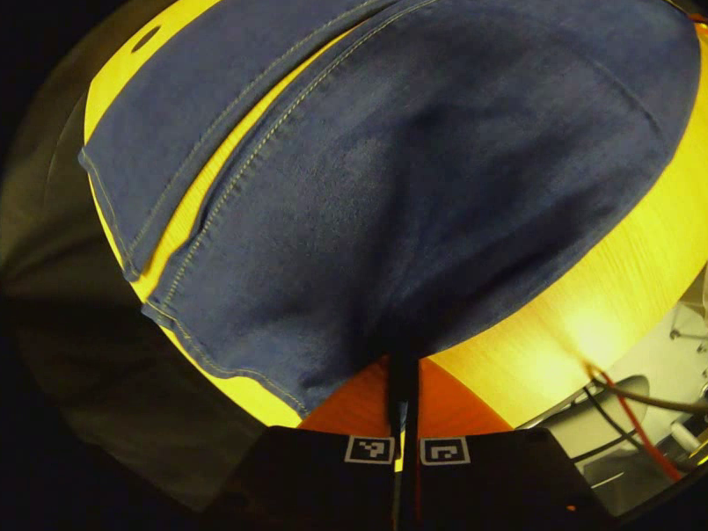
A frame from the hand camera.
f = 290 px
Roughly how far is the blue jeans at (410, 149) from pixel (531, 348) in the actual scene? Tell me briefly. The vector from the blue jeans at (410, 149) to pixel (531, 348) has a length of 15.8cm.
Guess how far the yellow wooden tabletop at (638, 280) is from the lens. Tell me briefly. The yellow wooden tabletop at (638, 280) is at a depth of 11.6cm.
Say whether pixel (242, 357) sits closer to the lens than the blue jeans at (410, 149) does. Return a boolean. false
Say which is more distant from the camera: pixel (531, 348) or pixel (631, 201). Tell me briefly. Ranking pixel (531, 348) and pixel (631, 201) by depth, the farther comes out as pixel (531, 348).
